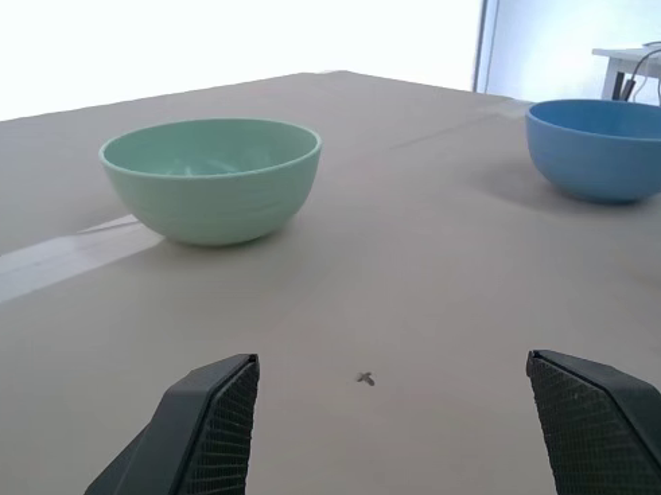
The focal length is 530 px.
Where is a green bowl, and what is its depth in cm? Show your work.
Pixel: (257, 183)
Opposite edges: (115, 187), (314, 177)
Size in pixels = √((314 - 115)² + (187 - 177)²) = 199 px
Actual size ≈ 12.0 cm
Distance from the camera = focal length · actual size / size in pixels = 530 · 12.0 / 199 = 32.0 cm
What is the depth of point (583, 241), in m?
0.353
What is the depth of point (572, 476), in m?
0.085
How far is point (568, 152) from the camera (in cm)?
38.5
